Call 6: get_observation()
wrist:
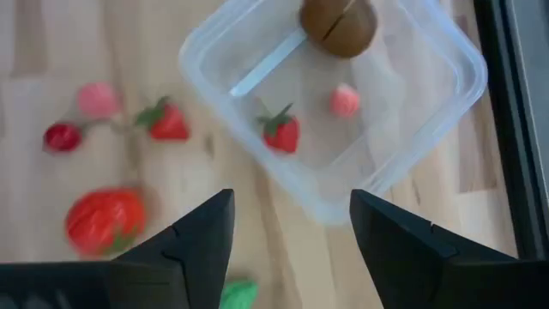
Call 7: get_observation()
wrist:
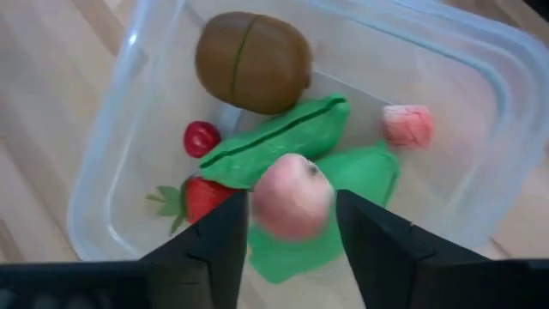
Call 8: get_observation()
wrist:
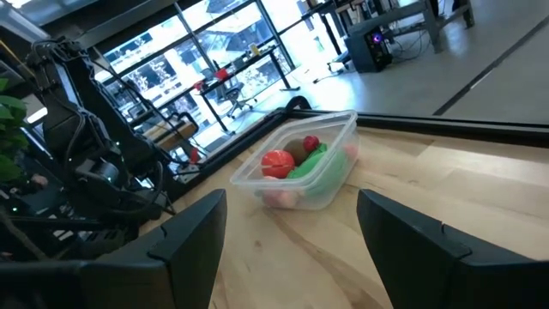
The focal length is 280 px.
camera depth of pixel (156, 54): 371.9 cm
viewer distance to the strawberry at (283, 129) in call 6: 25.4 cm
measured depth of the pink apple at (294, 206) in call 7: 10.4 cm
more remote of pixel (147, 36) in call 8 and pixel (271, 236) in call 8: pixel (147, 36) in call 8
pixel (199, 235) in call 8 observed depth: 7.3 cm
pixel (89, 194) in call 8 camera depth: 39.4 cm
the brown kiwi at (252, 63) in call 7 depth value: 14.5 cm
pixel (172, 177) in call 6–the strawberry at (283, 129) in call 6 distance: 11.1 cm
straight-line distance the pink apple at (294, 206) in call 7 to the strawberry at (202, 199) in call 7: 8.9 cm
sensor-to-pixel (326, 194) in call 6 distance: 26.5 cm
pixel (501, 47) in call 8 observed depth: 213.3 cm
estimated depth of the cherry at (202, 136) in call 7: 18.0 cm
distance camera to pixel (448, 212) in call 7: 16.0 cm
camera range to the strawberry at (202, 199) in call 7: 17.5 cm
